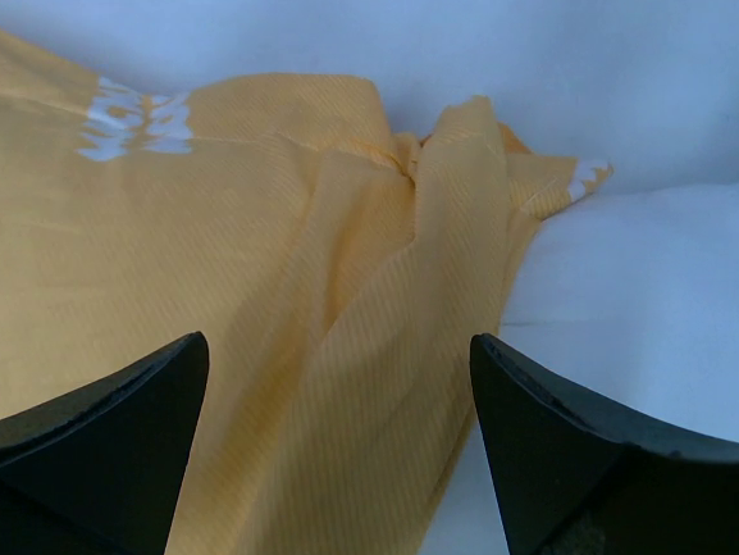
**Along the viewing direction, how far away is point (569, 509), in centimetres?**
About 8.2cm.

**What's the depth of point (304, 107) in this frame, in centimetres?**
About 26.0cm.

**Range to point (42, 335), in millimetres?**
About 185mm.

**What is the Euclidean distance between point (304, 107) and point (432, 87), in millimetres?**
About 118mm.

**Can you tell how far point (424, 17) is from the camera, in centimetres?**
About 34.2cm.

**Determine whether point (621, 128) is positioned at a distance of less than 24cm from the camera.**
No.

